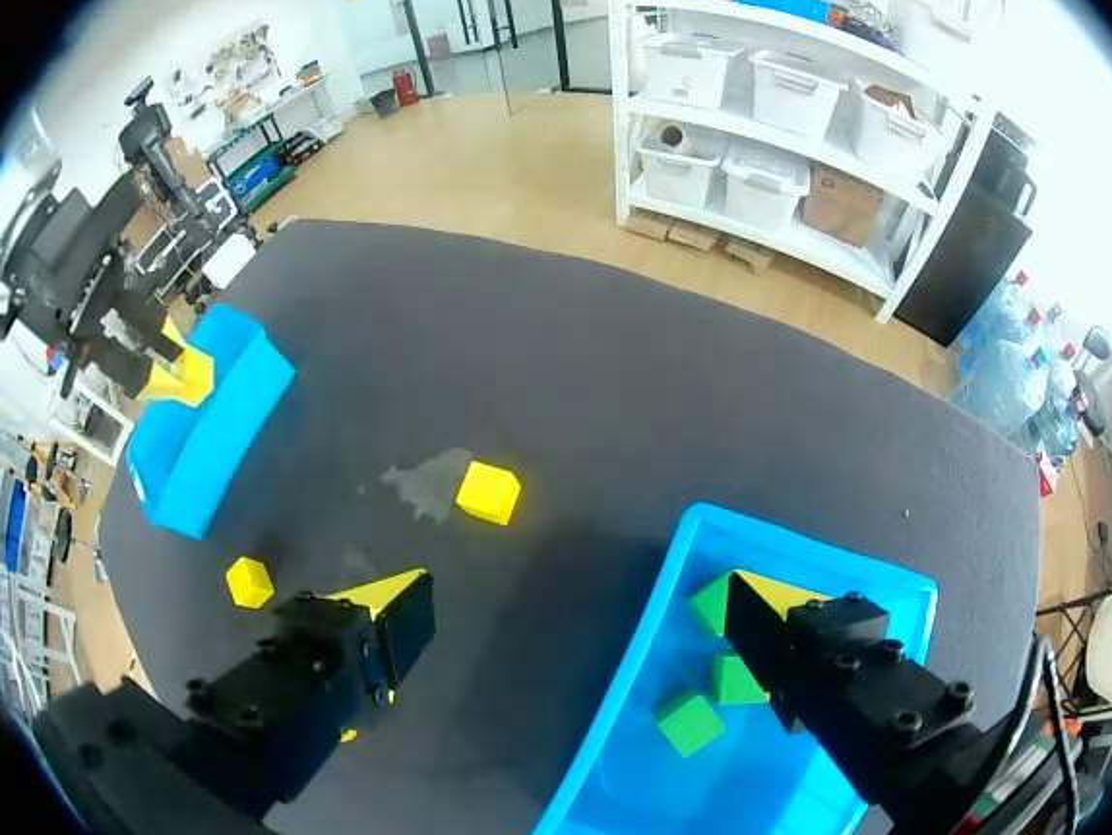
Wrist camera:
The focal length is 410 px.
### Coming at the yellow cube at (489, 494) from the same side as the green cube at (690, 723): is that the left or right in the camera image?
Right

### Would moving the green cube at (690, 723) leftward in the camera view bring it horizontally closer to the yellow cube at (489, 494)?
Yes

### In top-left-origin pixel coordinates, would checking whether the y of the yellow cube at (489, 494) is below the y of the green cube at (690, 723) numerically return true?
Yes

